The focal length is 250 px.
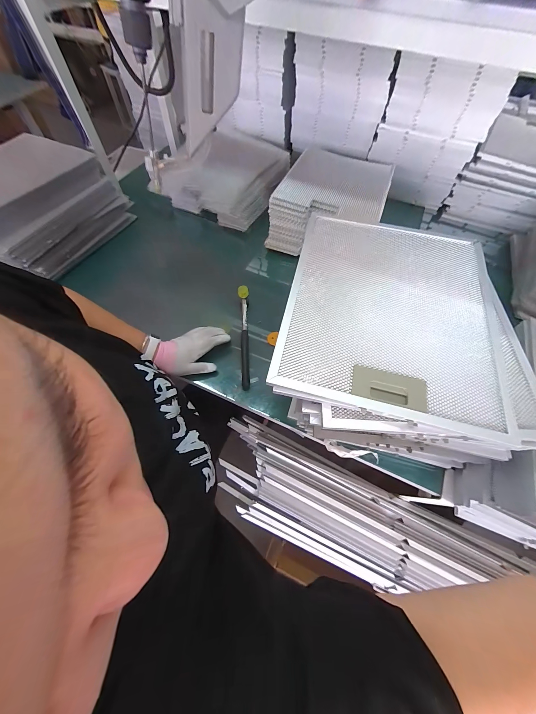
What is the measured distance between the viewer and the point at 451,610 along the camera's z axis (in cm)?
25.6

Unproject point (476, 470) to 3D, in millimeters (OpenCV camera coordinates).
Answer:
(367, 199, 441)

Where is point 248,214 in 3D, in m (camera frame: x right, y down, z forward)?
(-0.058, -0.420, 0.741)

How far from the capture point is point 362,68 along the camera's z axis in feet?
2.21

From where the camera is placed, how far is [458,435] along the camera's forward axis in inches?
11.28

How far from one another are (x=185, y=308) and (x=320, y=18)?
33.22 inches

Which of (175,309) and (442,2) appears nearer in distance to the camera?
(442,2)

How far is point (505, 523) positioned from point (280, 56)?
121.1cm

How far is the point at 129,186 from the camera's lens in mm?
811

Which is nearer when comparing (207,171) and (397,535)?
(397,535)

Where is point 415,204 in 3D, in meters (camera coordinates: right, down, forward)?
(0.511, -0.528, 0.869)

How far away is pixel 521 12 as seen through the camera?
30.0 centimetres

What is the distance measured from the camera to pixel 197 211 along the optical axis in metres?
0.80

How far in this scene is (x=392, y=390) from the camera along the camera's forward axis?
295mm

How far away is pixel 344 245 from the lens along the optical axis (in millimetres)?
441

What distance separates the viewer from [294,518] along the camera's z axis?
569 mm

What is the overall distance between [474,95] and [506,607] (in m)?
1.01

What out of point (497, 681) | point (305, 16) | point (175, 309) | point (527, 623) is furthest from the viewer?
point (175, 309)

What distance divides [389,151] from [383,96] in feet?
0.43

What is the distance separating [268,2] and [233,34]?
19.0cm

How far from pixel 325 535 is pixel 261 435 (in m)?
0.26

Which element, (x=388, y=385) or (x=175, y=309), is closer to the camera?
(x=388, y=385)

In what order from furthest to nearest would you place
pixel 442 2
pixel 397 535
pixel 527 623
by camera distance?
pixel 397 535
pixel 442 2
pixel 527 623
